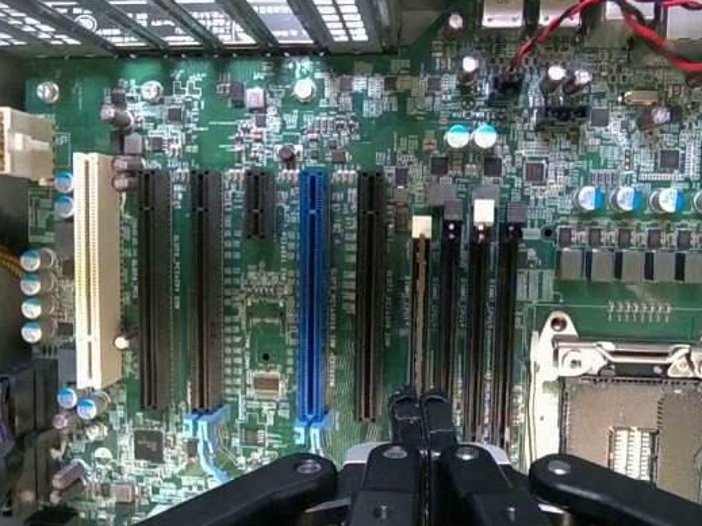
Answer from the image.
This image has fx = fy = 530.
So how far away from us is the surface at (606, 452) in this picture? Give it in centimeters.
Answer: The surface at (606, 452) sits about 18.6 cm away.
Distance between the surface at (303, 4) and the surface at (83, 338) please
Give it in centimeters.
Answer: 13.9 cm
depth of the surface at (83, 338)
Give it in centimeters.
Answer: Approximately 19.6 cm.
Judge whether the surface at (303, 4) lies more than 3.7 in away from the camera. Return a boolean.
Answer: True
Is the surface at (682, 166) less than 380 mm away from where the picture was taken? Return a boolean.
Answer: True
